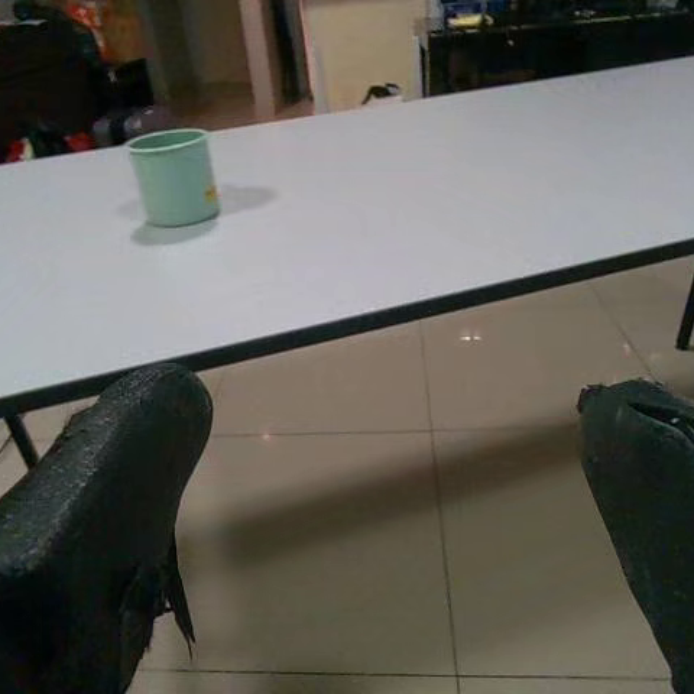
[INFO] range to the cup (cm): 50.1
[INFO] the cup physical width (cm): 6.4
